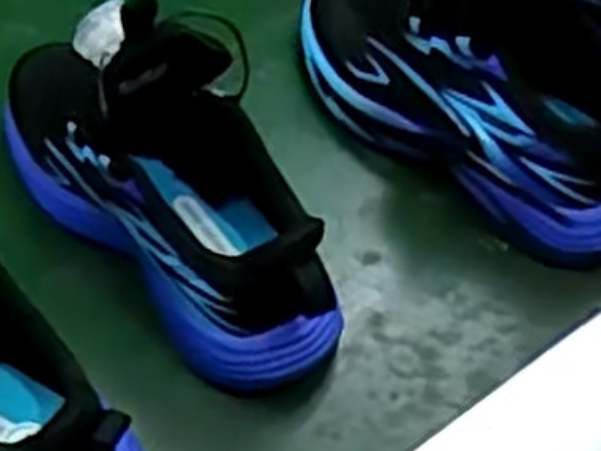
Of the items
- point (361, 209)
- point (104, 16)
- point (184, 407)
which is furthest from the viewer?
point (361, 209)

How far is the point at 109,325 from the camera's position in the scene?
0.527 metres

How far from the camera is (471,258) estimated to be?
0.561m

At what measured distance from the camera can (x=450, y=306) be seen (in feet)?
1.771

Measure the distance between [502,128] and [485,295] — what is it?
0.253ft

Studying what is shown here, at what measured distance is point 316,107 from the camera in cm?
60.1

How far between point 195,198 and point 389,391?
12.3cm

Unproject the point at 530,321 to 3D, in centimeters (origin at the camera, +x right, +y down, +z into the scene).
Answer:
(10.4, 4.4, 54.0)

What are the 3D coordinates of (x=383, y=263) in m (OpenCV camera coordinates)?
(0.038, 0.018, 0.550)

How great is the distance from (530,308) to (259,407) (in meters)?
0.134

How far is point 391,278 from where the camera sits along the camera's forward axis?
54.5 centimetres

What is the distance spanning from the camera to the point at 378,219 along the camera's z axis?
1.853ft

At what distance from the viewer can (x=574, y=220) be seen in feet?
1.745

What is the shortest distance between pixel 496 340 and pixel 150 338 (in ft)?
0.509

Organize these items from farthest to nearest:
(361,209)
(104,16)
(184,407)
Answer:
1. (361,209)
2. (184,407)
3. (104,16)

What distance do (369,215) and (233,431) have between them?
0.128 m

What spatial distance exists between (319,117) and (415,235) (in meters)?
0.082

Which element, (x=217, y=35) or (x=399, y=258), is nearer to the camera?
(x=217, y=35)

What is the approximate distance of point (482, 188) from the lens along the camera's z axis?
54.9 cm

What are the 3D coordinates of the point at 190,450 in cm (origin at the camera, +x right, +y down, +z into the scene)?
(-4.7, 9.7, 49.8)

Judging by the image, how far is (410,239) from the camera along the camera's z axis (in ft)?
1.842

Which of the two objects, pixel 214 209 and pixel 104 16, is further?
pixel 214 209
